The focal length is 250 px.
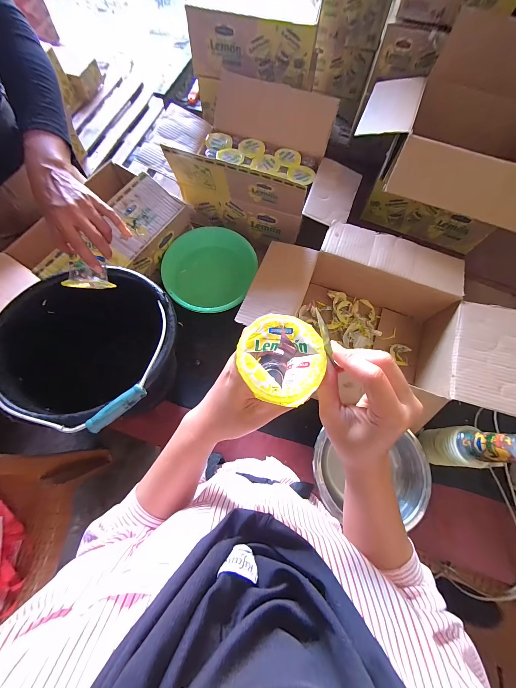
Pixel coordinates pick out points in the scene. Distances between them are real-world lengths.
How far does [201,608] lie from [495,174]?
2.392ft

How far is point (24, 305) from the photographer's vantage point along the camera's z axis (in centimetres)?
42.2

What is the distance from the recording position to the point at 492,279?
30.30 inches

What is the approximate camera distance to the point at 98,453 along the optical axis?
3.289 ft

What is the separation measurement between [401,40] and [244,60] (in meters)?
0.408

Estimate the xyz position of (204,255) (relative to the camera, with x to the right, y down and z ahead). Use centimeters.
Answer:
(-13.9, -22.9, 65.6)

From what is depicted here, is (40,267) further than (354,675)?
Yes

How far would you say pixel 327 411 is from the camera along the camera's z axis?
0.685ft

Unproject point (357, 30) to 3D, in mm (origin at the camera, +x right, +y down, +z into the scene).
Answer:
(320, -1008, 812)

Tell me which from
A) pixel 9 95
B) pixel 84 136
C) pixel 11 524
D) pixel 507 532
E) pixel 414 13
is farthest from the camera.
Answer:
pixel 84 136

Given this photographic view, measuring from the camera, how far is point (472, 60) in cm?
60.4

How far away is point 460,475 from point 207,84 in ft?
4.104

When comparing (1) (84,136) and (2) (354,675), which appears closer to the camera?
(2) (354,675)

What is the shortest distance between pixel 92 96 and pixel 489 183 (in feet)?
8.808

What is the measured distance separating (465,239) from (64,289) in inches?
39.85

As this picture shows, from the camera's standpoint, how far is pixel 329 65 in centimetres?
89.3

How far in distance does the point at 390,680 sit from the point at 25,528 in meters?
1.112

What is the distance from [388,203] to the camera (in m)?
0.738

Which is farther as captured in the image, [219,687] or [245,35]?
[245,35]

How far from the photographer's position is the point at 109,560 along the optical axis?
0.718 feet

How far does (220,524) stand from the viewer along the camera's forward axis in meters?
0.198

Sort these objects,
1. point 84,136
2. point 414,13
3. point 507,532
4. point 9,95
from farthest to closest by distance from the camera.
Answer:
point 84,136 → point 414,13 → point 507,532 → point 9,95

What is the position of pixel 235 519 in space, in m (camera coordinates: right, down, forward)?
(-0.018, 0.143, 0.206)
